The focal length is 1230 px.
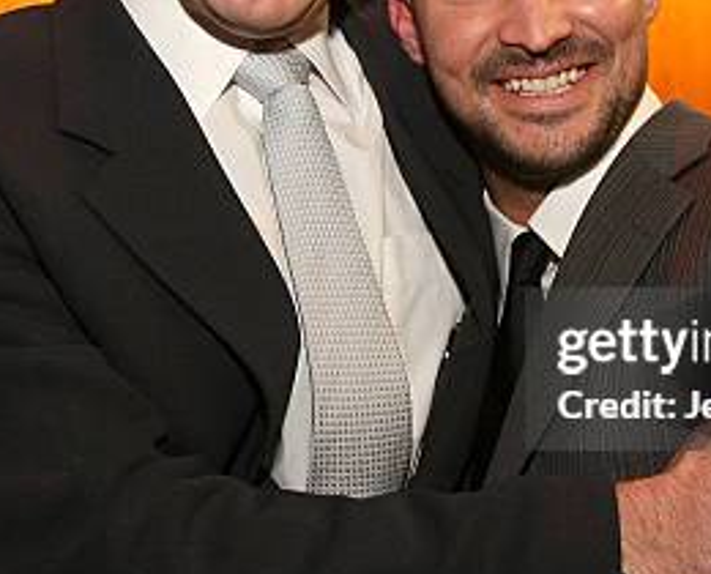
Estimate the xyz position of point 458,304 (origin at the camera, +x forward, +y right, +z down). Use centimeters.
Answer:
(138, 11, 2)

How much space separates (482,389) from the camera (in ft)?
4.38

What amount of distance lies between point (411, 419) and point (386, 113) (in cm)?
42

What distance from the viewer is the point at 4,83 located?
1149 mm

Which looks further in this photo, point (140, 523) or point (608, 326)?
point (608, 326)

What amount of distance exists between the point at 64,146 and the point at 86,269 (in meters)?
0.13

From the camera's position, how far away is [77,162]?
1.11m

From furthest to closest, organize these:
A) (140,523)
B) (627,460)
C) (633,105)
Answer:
(633,105), (627,460), (140,523)

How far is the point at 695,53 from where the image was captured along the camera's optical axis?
6.37 m

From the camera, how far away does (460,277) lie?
1.37 meters

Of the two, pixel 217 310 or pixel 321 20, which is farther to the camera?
pixel 321 20

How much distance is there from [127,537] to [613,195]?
0.60 meters

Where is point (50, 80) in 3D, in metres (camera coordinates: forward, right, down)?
(1.18, -0.30, -0.20)

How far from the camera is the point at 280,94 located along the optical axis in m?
1.31

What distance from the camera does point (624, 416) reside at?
114cm

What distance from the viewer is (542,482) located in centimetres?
99

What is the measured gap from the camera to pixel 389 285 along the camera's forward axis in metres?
1.32

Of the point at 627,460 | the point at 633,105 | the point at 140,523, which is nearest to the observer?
the point at 140,523

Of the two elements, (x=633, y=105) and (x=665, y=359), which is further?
(x=633, y=105)

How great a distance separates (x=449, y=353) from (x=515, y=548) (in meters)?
0.40

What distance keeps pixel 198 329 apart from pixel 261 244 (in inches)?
3.8

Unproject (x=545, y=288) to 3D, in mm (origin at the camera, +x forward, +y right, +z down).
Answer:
(1342, 207, 0)

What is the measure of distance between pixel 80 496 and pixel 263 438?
8.8 inches
